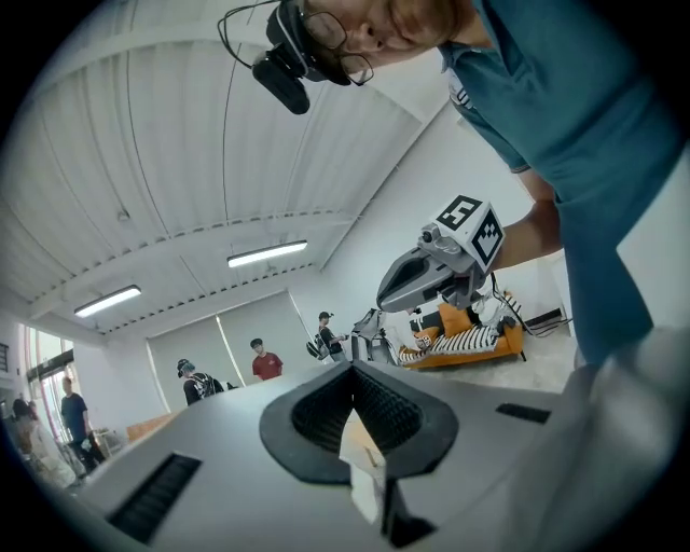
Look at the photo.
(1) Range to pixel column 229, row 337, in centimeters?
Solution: approx. 293.5 centimeters
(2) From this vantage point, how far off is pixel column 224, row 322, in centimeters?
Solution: approx. 300.4 centimeters
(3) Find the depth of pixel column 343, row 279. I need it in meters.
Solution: approx. 3.830 meters
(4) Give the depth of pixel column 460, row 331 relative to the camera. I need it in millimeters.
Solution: approx. 1665 millimeters
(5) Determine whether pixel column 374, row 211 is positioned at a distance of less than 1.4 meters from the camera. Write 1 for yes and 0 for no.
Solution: 0
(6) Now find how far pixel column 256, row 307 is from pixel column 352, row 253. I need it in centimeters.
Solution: approx. 250.7 centimeters
